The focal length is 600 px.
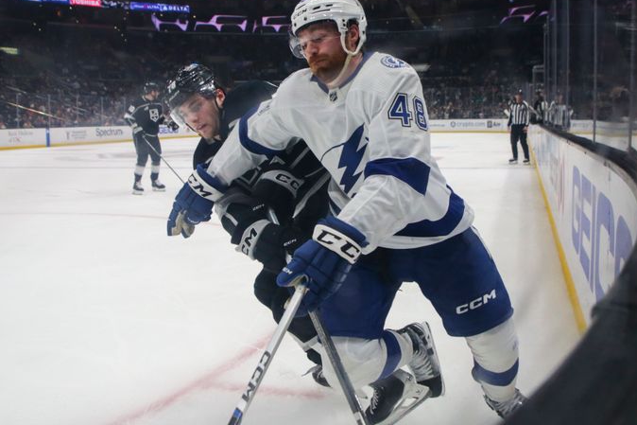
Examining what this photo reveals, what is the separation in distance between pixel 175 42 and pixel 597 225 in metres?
26.5

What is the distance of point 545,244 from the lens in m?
3.85

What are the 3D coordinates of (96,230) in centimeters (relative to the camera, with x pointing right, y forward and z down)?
(-172, 469, 14)

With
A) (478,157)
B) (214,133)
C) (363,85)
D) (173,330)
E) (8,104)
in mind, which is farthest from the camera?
(8,104)

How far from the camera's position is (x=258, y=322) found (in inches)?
104

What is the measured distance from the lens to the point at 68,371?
2.18 meters

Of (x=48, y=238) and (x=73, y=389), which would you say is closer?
(x=73, y=389)

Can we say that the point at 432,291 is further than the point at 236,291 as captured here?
No

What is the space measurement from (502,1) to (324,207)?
2532 centimetres

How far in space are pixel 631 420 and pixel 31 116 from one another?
15.1 m

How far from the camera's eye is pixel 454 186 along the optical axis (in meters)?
6.42

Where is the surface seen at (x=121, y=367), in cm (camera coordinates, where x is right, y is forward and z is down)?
(-72, 220, 56)

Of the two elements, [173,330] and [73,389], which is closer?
[73,389]

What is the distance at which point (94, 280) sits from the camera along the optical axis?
333cm

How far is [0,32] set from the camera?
21324 mm

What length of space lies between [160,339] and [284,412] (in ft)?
2.66

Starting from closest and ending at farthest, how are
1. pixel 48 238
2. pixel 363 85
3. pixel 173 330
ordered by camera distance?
pixel 363 85 → pixel 173 330 → pixel 48 238

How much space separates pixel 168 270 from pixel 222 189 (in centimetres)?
185

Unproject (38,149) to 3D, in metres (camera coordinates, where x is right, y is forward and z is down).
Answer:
(-6.17, 13.27, -1.39)

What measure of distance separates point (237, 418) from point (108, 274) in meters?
2.35

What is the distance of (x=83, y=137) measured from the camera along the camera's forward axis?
15.0m

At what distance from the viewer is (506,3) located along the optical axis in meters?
24.4

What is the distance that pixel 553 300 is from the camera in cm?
278
